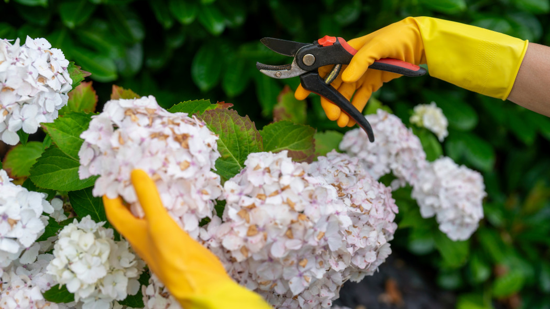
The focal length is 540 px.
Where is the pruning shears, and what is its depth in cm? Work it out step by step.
Location: (321, 58)
Edge pixels: (257, 62), (424, 74)
Size in the image = sqrt((424 - 257)^2 + (74 - 62)^2) = 167 px
Real size ≈ 20.2 cm
Distance = focal length * real size / size in the image = 540 * 20.2 / 167 = 65.3 cm
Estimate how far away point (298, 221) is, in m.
0.484
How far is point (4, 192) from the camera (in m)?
0.506
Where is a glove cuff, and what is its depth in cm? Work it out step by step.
Location: (471, 55)
Edge pixels: (420, 34), (516, 74)
Size in the image = sqrt((516 - 420)^2 + (74 - 34)^2) = 104 px
Real size ≈ 13.3 cm
Distance = focal length * real size / size in the image = 540 * 13.3 / 104 = 69.1 cm
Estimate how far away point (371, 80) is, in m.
0.711
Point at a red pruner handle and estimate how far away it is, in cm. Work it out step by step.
Location: (378, 63)
Edge pixels: (319, 39), (424, 74)
Size in the image = sqrt((424 - 319)^2 + (74 - 39)^2) = 111 px
Real size ≈ 13.1 cm
Distance = focal length * real size / size in the image = 540 * 13.1 / 111 = 63.7 cm
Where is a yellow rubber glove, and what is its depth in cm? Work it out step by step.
Location: (433, 50)
Edge pixels: (296, 89), (526, 46)
Size in the image = sqrt((526 - 296)^2 + (89 - 46)^2) = 234 px
Real size ≈ 29.9 cm
Distance = focal length * real size / size in the image = 540 * 29.9 / 234 = 69.0 cm
